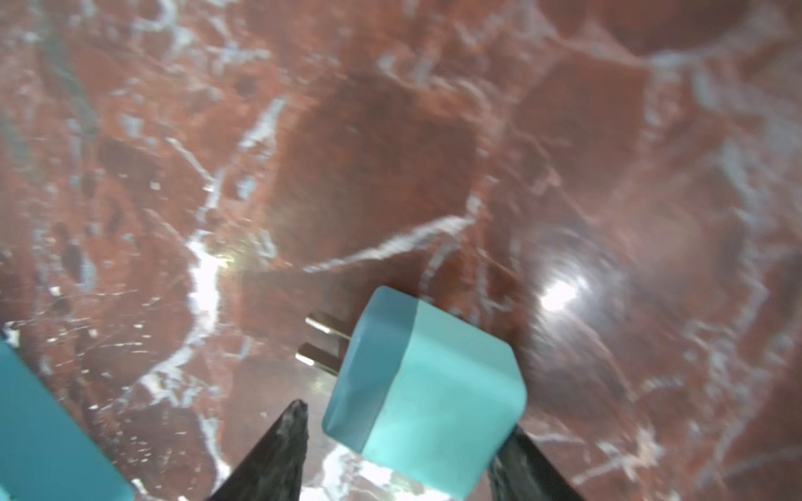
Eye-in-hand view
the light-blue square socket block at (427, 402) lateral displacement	Right by 1 centimetre.
